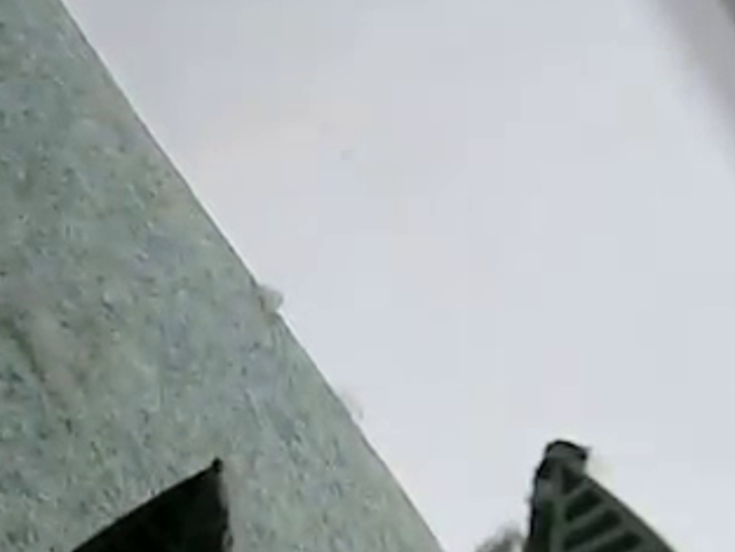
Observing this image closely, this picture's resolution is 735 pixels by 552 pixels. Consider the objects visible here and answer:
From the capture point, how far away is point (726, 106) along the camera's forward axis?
1.395 ft

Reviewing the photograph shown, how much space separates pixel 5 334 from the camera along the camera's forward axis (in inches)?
11.94

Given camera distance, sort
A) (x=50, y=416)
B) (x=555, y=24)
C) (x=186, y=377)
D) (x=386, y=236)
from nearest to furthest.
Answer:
(x=50, y=416)
(x=186, y=377)
(x=555, y=24)
(x=386, y=236)

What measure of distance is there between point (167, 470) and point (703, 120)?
24.6 centimetres

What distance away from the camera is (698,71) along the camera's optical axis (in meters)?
0.423

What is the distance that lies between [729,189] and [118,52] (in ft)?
0.844

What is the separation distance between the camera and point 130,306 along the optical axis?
371 millimetres

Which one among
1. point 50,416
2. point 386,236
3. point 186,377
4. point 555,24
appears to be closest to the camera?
point 50,416

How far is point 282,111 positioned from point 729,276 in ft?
0.638

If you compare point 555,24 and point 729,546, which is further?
point 729,546

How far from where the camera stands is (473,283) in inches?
18.13

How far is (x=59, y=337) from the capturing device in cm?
32.6

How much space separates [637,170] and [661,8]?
6.1 cm

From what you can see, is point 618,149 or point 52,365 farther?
point 618,149

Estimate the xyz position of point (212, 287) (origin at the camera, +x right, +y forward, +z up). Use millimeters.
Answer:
(-64, 434, -5)

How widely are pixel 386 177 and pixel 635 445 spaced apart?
0.522 feet

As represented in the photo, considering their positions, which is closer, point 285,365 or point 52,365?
point 52,365

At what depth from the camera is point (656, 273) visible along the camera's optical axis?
44.7 cm

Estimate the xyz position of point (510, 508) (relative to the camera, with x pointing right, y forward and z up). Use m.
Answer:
(0.066, 0.488, -0.107)

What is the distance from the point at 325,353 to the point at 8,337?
7.81 inches

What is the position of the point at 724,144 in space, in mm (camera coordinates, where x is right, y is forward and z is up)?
(137, 429, 50)

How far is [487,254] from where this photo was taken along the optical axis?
456 millimetres

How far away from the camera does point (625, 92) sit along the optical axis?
1.408ft
